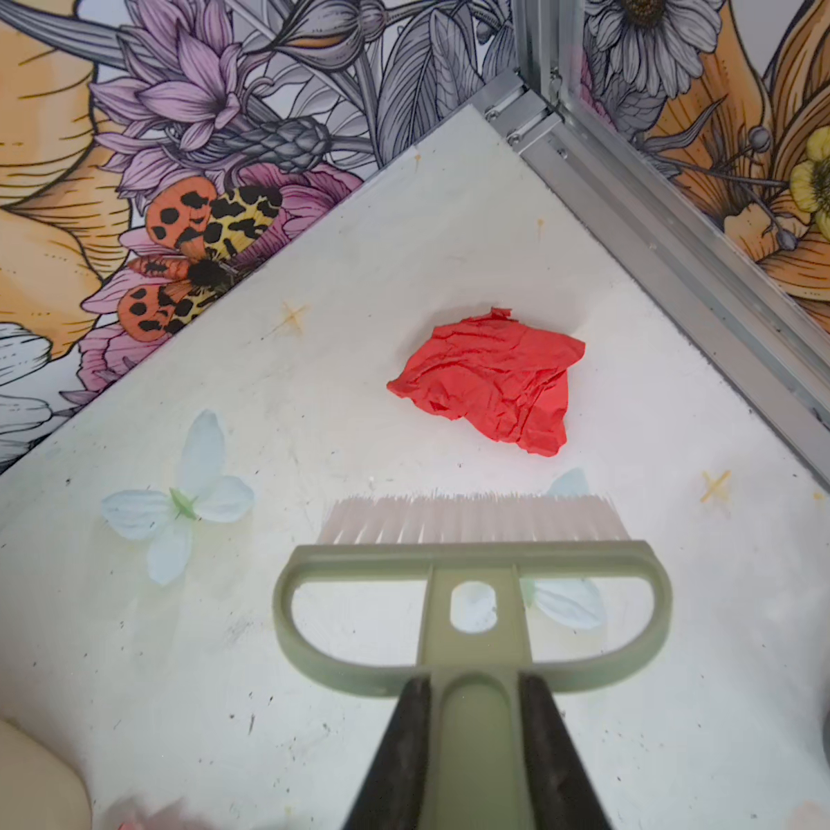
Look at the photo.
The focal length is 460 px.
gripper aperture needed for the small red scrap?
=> Around 6.6 cm.
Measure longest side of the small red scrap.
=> Around 9.4 cm.
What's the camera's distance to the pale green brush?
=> Around 10.5 cm.
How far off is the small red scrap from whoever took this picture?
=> Around 28.4 cm.
